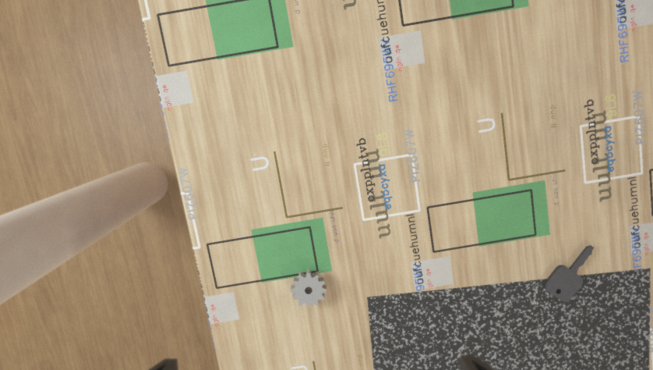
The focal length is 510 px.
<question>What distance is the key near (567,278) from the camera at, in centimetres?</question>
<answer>Maybe 38.8 cm.</answer>
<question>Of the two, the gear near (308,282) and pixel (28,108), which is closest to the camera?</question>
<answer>The gear near (308,282), by the look of it.</answer>
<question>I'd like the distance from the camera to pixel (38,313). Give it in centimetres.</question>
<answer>Looks like 113.8 cm.</answer>
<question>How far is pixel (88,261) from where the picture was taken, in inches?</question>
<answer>Somewhere near 44.1 in.</answer>
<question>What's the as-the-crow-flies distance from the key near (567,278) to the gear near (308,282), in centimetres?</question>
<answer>I get 19.8 cm.</answer>
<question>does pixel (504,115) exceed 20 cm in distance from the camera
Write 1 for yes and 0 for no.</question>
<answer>1</answer>
